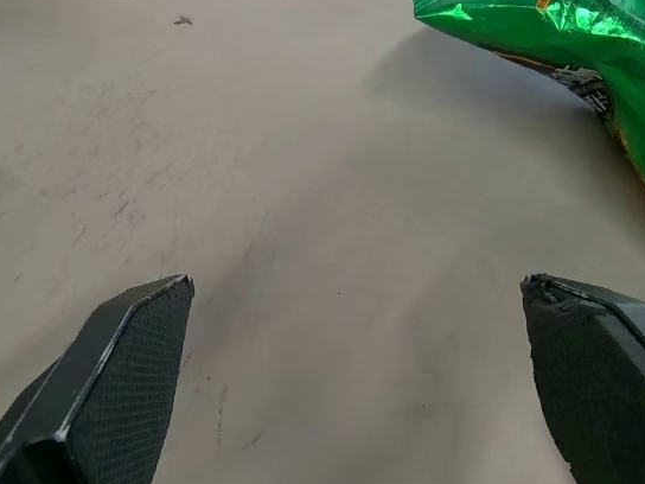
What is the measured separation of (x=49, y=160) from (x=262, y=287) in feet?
0.300

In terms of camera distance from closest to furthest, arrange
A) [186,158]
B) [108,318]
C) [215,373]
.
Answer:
[108,318] < [215,373] < [186,158]

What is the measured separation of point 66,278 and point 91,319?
80mm

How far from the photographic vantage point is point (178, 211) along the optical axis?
0.161 m

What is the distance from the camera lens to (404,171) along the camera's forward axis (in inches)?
7.44

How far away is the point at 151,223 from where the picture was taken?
0.156m

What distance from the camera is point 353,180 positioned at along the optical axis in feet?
0.594

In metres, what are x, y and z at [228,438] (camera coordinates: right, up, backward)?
(-0.023, -0.048, -0.114)

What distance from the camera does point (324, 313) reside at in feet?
0.476

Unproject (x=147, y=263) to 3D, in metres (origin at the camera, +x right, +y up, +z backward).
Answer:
(-0.056, -0.007, -0.147)

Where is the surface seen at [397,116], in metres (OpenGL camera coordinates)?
(0.033, 0.055, -0.207)

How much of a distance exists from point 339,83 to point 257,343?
13.0 cm

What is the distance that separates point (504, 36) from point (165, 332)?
16.1 cm

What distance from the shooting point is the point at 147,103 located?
18.7 cm

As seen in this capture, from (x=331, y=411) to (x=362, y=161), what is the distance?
10.1 cm

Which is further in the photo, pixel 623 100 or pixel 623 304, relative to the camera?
pixel 623 100

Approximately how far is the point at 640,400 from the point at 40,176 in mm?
177

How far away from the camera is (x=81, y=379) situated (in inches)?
2.38

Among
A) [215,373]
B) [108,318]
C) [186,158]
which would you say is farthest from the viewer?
[186,158]

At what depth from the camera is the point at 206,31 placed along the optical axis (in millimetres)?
218

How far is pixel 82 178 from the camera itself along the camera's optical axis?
0.162 metres

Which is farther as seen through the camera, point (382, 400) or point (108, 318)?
point (382, 400)
